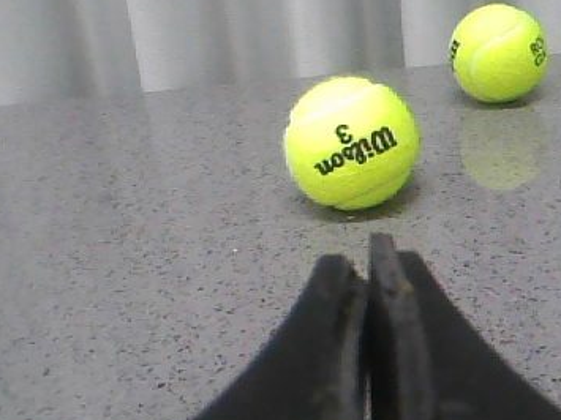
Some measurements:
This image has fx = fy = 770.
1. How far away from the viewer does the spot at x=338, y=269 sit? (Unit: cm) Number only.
11.2
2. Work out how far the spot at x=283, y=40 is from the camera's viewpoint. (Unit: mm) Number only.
669
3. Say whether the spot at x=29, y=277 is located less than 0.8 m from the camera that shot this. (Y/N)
Y
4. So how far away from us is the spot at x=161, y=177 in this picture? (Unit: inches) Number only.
19.1
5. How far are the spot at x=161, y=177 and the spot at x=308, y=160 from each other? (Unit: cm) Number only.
14.0
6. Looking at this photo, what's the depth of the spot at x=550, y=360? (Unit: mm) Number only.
266
